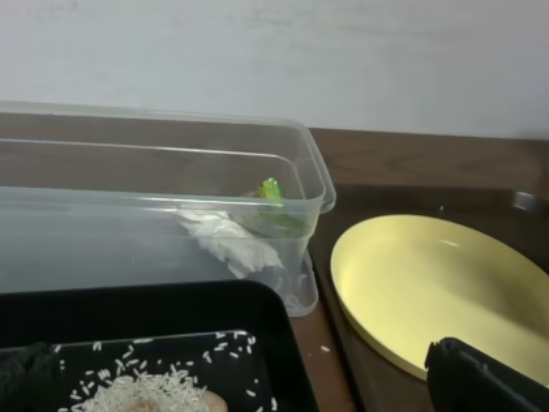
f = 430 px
(1) Tell me how far it is between the spot at pixel 215,84 and the spot at pixel 459,104. Give it in mm.
Solution: 350
(2) For this image, determine the depth of the spot at pixel 344,357. Give it in mm.
Solution: 287
(3) What is the direct line distance between the spot at pixel 522,398 and the spot at pixel 270,129, in mm?
Solution: 307
(4) How far away from the viewer does the spot at pixel 215,84 sit, in mm?
Solution: 558
(5) What's the camera's distance to the spot at pixel 522,398, in mm?
Solution: 69
(6) How far back from the lens is the spot at pixel 95,210, in mm?
Solution: 244
